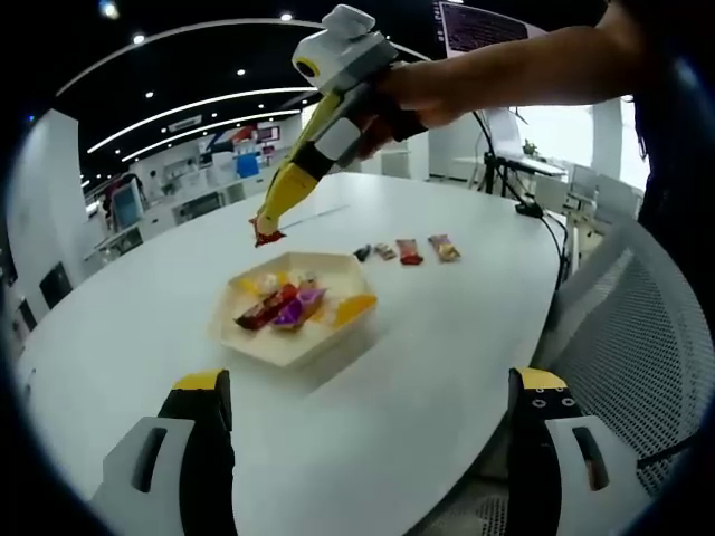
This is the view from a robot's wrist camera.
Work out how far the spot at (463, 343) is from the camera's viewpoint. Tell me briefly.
Maybe 0.229 m.
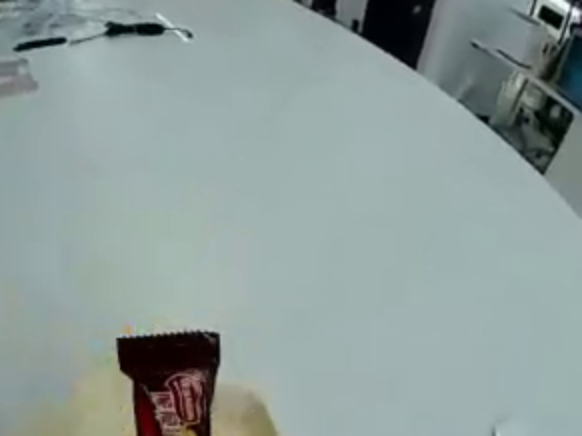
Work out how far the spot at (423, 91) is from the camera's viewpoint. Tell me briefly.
Maybe 1.005 m.
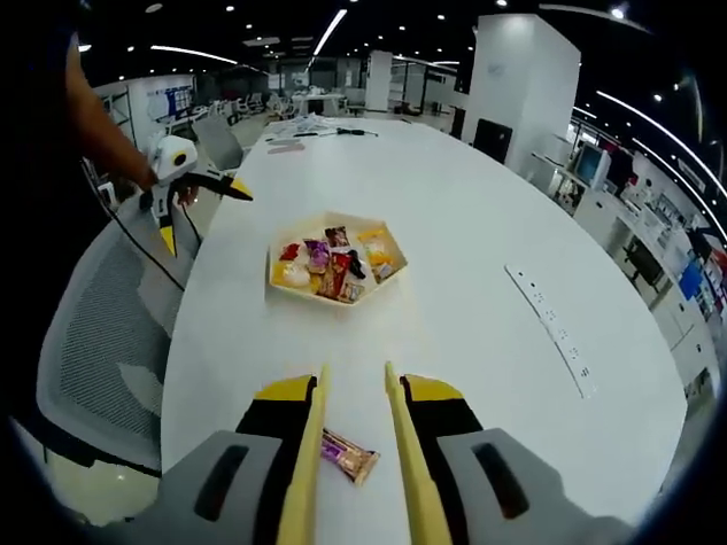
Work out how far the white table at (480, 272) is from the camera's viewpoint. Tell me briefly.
Maybe 0.401 m.
